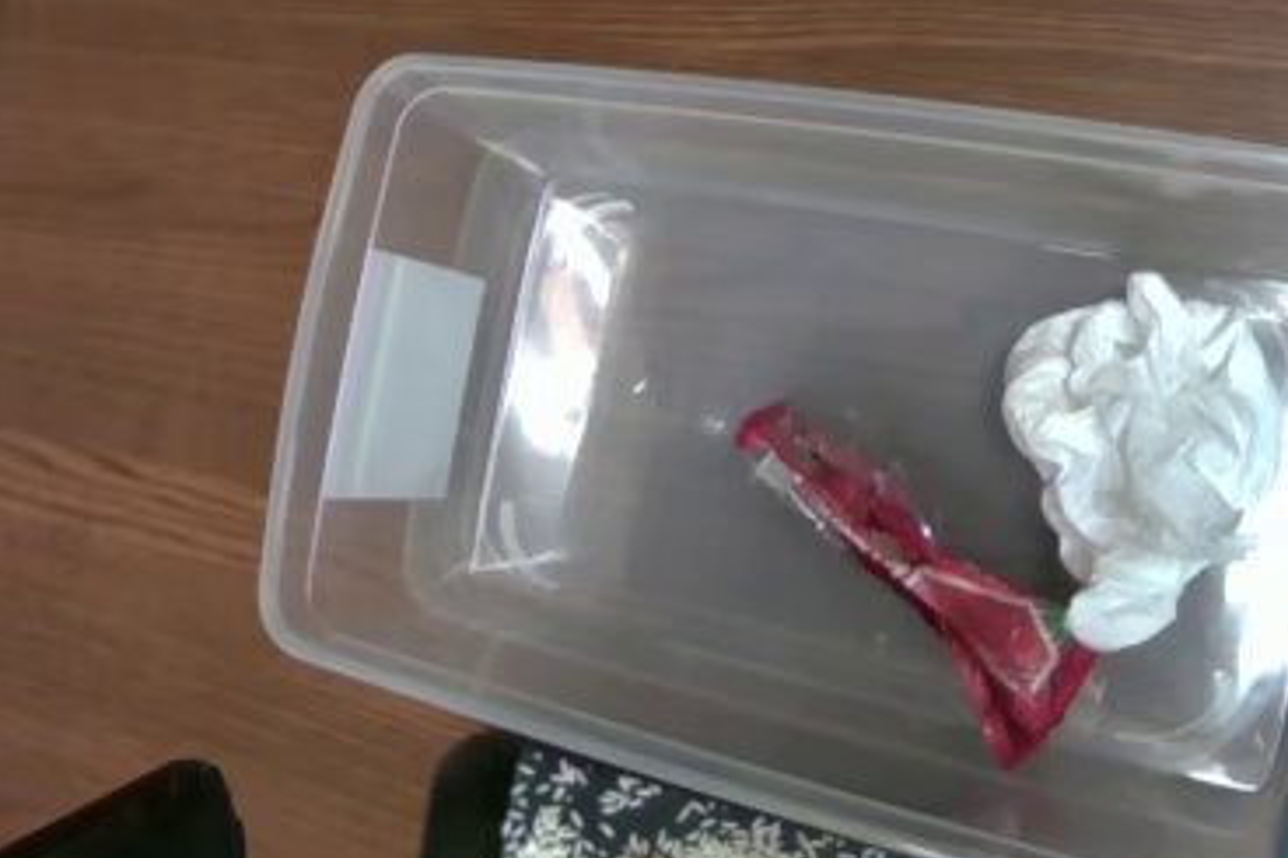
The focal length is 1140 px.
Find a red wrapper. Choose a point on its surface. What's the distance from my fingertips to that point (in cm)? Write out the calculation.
Where the fingertips would meet: at (777, 826), depth ≈ 9.5 cm
Red wrapper: at (1020, 663), depth ≈ 35.2 cm
Forward = object depth - fingertip depth = 35.2 - 9.5 = 25.7 cm
Right of the fingertips ≈ 7.3 cm
Down from the fingertips ≈ 4.0 cm
Straight-line distance = √(forward² + right² + down²) = √(25.7² + 7.3² + 4.0²) = 27.0 cm
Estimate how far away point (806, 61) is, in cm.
41.6
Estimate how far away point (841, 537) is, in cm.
35.0
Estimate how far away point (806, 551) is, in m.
0.400
